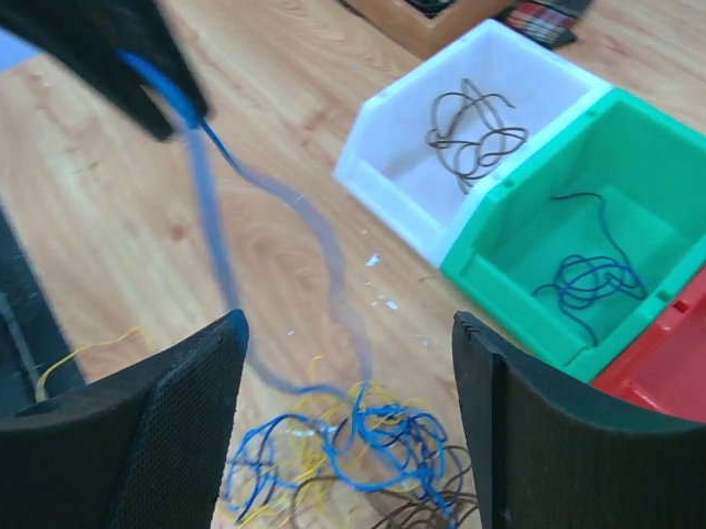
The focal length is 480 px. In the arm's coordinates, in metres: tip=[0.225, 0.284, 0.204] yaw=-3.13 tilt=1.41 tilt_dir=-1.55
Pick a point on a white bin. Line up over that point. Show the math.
White bin: pixel (395, 195)
Spot straight below the gripper: (380, 441)
Gap right in the image ≈ 0.015 m
Gap up in the image ≈ 0.167 m
Image right, in the arm's axes = (cos(yaw), sin(yaw)) = (cos(-3.13), sin(-3.13)) = (-1.000, -0.012)
Image up, in the arm's axes = (-sin(yaw), cos(yaw)) = (0.012, -1.000)
Move = gap right · image right + gap up · image up = 0.015 · (-1.000, -0.012) + 0.167 · (0.012, -1.000) = (-0.013, -0.167) m
New position = tip + move = (0.225, 0.284) + (-0.013, -0.167) = (0.212, 0.117) m
Distance to move = √((-0.013)² + (-0.167)²) = 0.168 m
Already lined up (within 0.02 m)? 0.168 ≥ 0.02, so no
